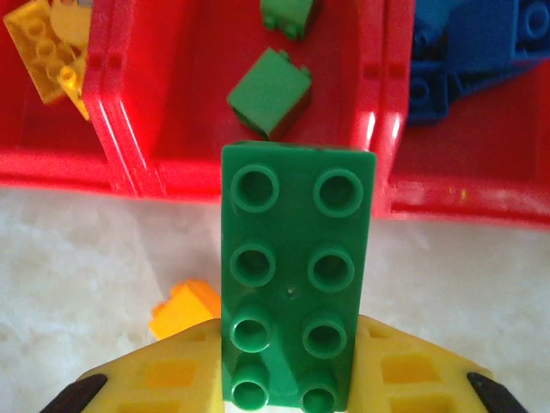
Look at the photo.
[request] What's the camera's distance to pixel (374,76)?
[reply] 0.137 meters
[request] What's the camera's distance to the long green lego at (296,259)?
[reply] 0.073 meters
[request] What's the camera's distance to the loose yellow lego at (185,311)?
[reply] 0.185 meters
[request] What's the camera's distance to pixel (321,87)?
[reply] 0.214 meters
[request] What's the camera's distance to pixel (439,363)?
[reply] 0.066 meters
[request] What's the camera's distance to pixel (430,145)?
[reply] 0.208 meters
